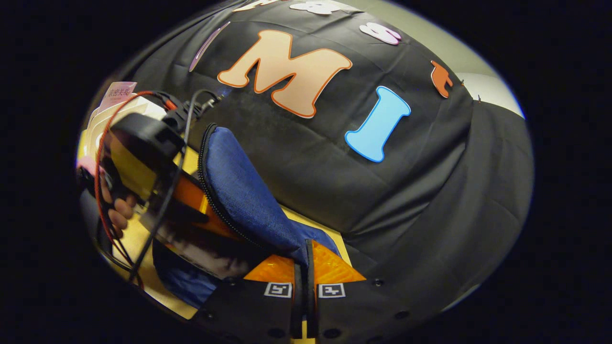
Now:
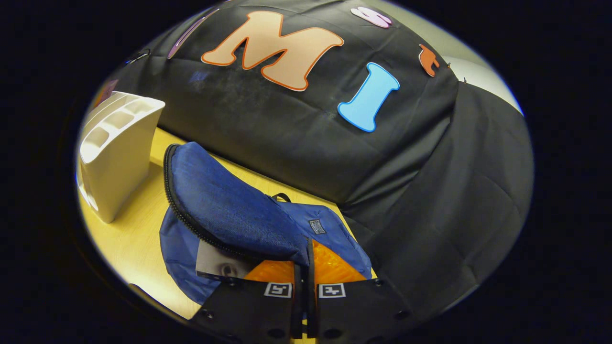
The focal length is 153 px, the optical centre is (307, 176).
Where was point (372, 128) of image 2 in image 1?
[380, 158]
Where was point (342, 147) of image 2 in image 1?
[348, 177]
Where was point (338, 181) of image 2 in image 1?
[342, 211]
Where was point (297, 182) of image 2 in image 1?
[301, 208]
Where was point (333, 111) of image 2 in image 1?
[340, 139]
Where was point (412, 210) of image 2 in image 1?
[420, 242]
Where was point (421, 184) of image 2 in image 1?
[432, 215]
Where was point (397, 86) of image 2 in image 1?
[408, 111]
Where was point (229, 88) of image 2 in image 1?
[242, 111]
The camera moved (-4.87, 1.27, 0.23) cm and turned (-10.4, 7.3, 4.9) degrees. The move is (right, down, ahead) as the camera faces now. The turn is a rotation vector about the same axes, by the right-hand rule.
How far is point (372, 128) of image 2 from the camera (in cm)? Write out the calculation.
Match in image 1: (380, 158)
Lens distortion: too large to triangulate
Depth ≈ 48.5 cm
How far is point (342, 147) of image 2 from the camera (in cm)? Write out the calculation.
Match in image 1: (348, 177)
Lens distortion: small
Corrected for the turn = (348, 177) rotated by (10.4, -7.3, -4.9) degrees = (327, 147)
Parallax in x = 327 − 342 = -15 px
Pixels from centre = 327 − 307 = 20 px
Depth = (focal length × move right − pixels from centre × move ahead) ÷ parallax = (153 × (-4.87) − 20 × 0.23) ÷ (-15) = (-745.11 − 4.6) ÷ (-15) = -749.71 ÷ (-15) = 50.0 cm
